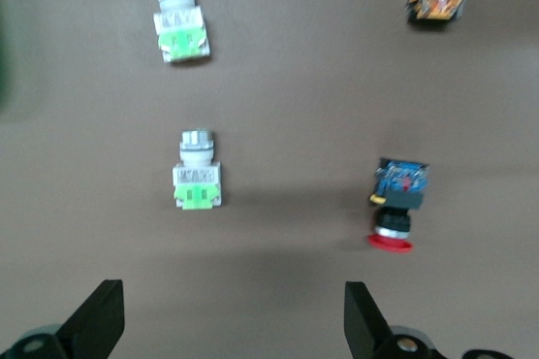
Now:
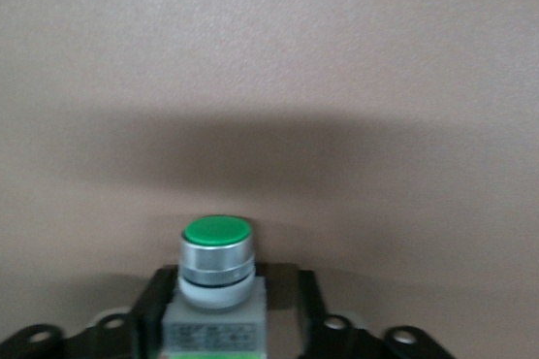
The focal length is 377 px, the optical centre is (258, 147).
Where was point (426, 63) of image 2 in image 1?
out of view
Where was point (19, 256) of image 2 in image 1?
[93, 22]
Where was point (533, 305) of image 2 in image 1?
[356, 11]
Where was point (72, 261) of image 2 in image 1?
[119, 21]
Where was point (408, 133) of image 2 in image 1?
out of view
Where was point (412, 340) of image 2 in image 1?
on the gripper
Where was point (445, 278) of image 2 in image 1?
[308, 3]
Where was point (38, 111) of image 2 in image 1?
out of view
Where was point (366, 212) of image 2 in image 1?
out of view
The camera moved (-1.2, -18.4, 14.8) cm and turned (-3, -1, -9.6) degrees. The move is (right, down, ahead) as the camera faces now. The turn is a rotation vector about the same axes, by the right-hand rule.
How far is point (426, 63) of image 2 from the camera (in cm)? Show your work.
Match in image 1: out of view, so can't triangulate
Depth by eye ~ 14.1 cm
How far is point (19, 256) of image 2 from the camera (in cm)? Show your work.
Match in image 1: (93, 22)
Lens distortion: small
With the camera's turn undone = (93, 22) rotated by (3, 1, 9.6) degrees = (122, -25)
Disparity in y = -25 - 256 = -281 px
Pixels from centre = -25 - 147 = -172 px
Depth = (focal length * move down - pixels from centre * move ahead) / disparity = (377 * (-18.4) - (-172) * 14.8) / (-281) = (-6936.8 - (-2545.6)) / (-281) = -4391.2 / (-281) = 15.6 cm
